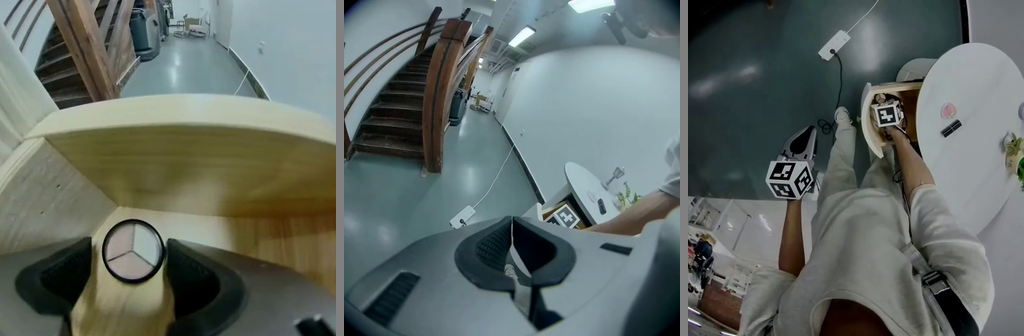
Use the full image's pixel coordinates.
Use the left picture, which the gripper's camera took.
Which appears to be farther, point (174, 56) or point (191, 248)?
point (174, 56)

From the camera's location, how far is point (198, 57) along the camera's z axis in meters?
1.72

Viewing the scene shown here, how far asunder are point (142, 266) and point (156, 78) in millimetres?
1620

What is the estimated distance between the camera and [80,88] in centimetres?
104.1

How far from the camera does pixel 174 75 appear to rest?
135.2 centimetres

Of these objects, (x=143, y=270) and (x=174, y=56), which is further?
(x=174, y=56)

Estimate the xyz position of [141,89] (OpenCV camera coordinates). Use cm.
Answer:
(-23.1, -77.7, 121.0)

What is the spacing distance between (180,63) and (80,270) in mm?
2088

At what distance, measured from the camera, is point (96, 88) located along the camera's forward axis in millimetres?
730

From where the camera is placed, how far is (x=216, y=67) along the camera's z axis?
59.64 inches

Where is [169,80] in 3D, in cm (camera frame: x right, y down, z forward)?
(5.3, -90.5, 129.6)

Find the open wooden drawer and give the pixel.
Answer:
(224, 164)

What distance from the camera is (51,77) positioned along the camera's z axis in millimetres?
1025

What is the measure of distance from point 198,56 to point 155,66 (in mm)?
744

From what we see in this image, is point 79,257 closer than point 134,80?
Yes

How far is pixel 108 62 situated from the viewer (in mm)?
698

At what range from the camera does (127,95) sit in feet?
3.80

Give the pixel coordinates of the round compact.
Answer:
(132, 251)

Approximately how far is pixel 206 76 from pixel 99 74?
1.16 meters
